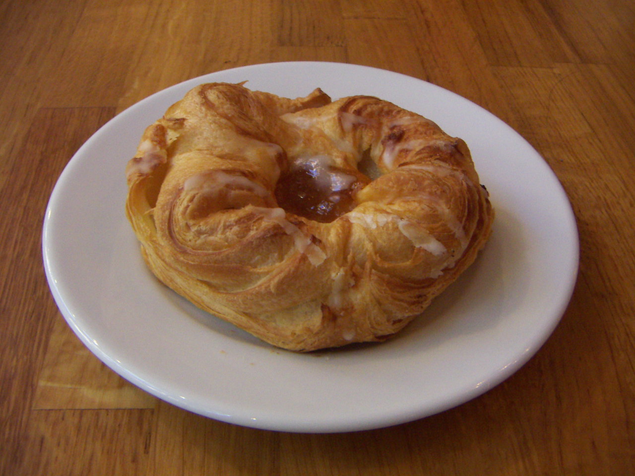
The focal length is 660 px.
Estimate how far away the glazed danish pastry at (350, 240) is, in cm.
22.4
